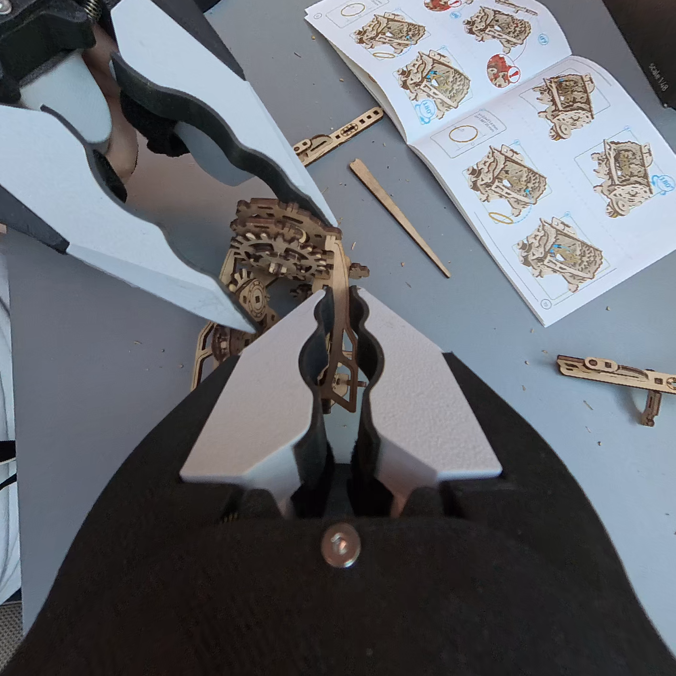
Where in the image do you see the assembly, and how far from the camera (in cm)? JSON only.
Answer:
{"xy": [278, 250], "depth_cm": 13.7}

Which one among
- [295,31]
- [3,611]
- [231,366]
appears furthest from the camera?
[3,611]

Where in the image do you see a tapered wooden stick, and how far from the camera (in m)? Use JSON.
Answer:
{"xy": [399, 216], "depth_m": 0.208}

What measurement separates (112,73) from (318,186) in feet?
0.410

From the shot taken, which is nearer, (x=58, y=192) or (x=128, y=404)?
(x=58, y=192)

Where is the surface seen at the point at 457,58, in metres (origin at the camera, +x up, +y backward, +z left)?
(0.196, -0.213, -0.084)

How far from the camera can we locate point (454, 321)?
196 millimetres

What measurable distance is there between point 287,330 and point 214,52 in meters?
0.106

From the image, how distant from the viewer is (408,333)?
10.4 centimetres

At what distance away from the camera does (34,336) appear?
8.51 inches

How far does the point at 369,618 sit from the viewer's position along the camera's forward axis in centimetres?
4.5

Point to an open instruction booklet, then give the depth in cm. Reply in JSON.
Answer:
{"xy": [525, 149], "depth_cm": 20.5}

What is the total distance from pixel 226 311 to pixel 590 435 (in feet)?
0.656

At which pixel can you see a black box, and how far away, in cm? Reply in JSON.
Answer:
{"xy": [672, 2], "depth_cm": 18.5}

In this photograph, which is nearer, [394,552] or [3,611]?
[394,552]

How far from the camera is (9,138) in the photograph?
0.304 feet

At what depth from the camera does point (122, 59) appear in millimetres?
103

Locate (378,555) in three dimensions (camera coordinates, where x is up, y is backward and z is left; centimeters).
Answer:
(-3.2, -5.1, -0.6)

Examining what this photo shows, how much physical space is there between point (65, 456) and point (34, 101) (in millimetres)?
184

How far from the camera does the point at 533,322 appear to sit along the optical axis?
192 mm

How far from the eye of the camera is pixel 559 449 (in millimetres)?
179
